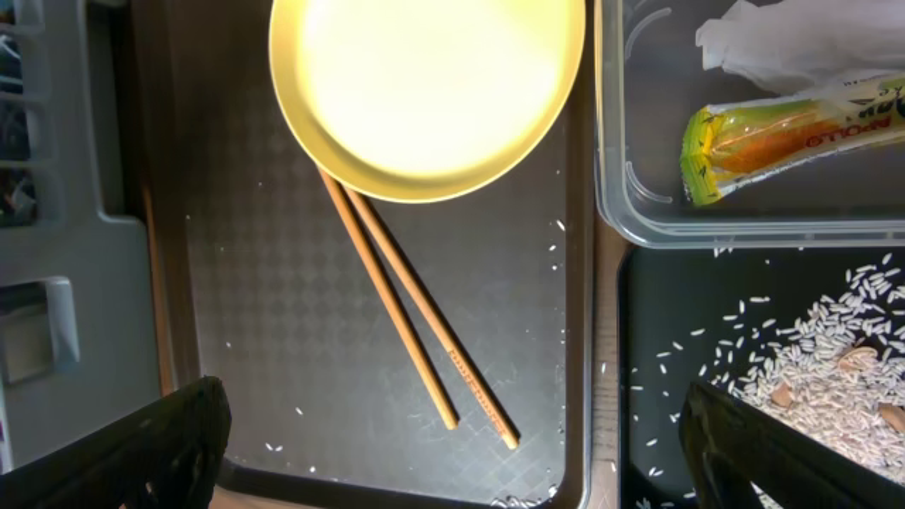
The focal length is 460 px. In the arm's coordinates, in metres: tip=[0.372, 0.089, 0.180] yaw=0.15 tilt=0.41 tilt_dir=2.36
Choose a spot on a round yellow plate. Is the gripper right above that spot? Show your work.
Round yellow plate: pixel (422, 84)
Going straight down, the gripper lands at: (528, 280)
Offset right in the picture ~ -0.067 m
Offset up in the picture ~ 0.117 m
Picture right, in the arm's axes = (cos(yaw), sin(yaw)) = (cos(0.15), sin(0.15)) = (0.989, 0.149)
Picture up, in the arm's axes = (-sin(yaw), cos(yaw)) = (-0.149, 0.989)
Move = offset right * picture right + offset up * picture up = -0.067 * (0.989, 0.149) + 0.117 * (-0.149, 0.989) = (-0.084, 0.106) m
Target = tip + move = (0.372, 0.089) + (-0.084, 0.106) = (0.288, 0.195) m
Length of the move = sqrt((-0.084)**2 + 0.106**2) = 0.135 m
Lined up (within 0.02 m)? 0.135 >= 0.02, so no
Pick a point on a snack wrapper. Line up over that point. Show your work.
Snack wrapper: pixel (752, 139)
Going straight down, the gripper lands at: (528, 280)
Offset right in the picture ~ 0.107 m
Offset up in the picture ~ 0.078 m
Picture right, in the arm's axes = (cos(yaw), sin(yaw)) = (cos(0.15), sin(0.15)) = (0.989, 0.149)
Picture up, in the arm's axes = (-sin(yaw), cos(yaw)) = (-0.149, 0.989)
Move = offset right * picture right + offset up * picture up = 0.107 * (0.989, 0.149) + 0.078 * (-0.149, 0.989) = (0.094, 0.093) m
Target = tip + move = (0.372, 0.089) + (0.094, 0.093) = (0.466, 0.182) m
Length of the move = sqrt(0.094**2 + 0.093**2) = 0.132 m
Already lined up (within 0.02 m)? 0.132 >= 0.02, so no
